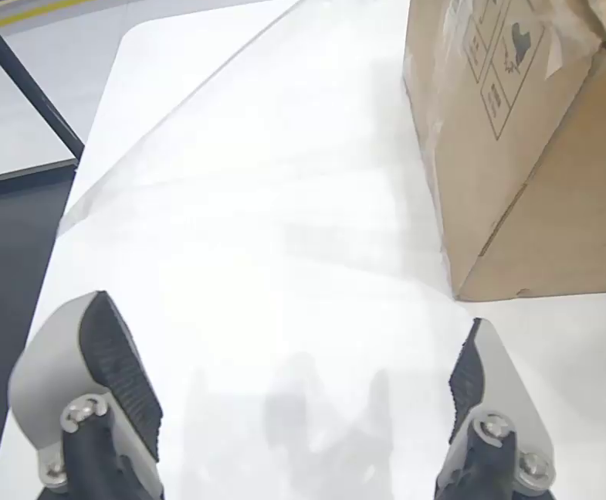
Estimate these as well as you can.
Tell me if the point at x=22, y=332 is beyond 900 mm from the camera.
No.
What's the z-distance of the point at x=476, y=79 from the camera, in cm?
20.0 cm.
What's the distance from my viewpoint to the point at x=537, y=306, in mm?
230 mm.
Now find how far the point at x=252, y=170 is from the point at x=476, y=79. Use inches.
7.1 in.
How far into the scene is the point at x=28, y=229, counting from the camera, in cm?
60.3 cm.
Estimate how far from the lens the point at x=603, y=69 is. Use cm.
11.1 cm.
